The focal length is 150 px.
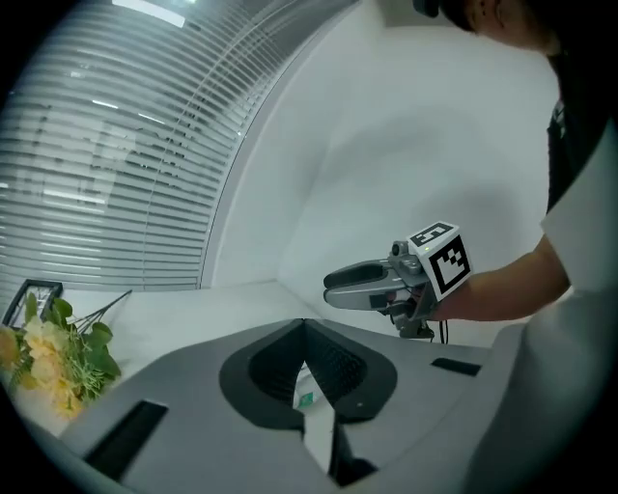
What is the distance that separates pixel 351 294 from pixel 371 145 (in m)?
0.54

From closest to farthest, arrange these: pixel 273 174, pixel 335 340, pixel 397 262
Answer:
1. pixel 335 340
2. pixel 397 262
3. pixel 273 174

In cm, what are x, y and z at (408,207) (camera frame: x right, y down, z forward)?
(30.4, -11.9, 38.2)

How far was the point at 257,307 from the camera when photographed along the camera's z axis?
417mm

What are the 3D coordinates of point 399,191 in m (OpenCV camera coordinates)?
(0.285, -0.175, 0.398)

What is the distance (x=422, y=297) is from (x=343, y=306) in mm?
101

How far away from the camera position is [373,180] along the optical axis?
17.47 inches

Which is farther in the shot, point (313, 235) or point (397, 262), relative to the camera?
point (313, 235)

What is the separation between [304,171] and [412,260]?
48.8cm

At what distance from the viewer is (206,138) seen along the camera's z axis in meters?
0.26

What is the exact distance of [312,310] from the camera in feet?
1.70

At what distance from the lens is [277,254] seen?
58.7cm

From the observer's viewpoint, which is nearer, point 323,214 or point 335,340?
point 335,340

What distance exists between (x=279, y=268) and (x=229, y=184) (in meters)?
0.40

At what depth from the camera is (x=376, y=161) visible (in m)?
0.44

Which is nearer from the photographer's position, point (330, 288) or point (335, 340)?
point (335, 340)

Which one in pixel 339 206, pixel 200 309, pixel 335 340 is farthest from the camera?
pixel 339 206

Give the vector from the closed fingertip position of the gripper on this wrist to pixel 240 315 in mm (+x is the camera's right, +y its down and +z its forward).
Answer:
(-192, 135, 245)

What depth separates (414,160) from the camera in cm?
36.8

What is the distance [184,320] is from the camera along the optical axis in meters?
0.25

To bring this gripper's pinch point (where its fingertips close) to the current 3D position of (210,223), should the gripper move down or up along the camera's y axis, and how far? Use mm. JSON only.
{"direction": "up", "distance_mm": 119}

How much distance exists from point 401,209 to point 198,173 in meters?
0.57

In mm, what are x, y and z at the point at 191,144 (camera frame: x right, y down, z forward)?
(-274, -242, 243)

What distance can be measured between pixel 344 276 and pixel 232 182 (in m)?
0.37

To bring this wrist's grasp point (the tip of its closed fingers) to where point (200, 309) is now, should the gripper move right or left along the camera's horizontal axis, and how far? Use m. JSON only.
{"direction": "left", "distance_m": 0.288}

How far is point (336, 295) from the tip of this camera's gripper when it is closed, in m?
0.07

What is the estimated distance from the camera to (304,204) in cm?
58.7
